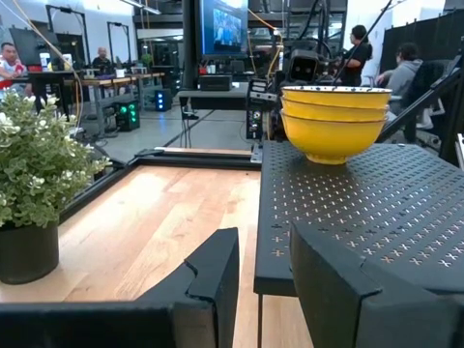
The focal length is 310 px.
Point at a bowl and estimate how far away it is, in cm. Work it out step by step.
Location: (331, 140)
Edges: (288, 137), (372, 143)
Apparent span = sqrt((372 - 288)^2 + (143 - 137)^2) = 84 px
True span: about 9.1 cm
Distance = focal length * true span / apparent span = 310 * 9.1 / 84 = 33.6 cm
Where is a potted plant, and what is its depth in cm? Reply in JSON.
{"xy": [7, 168], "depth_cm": 28.9}
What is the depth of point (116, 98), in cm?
385.5
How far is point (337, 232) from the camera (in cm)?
21.8
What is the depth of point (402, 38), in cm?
343.7
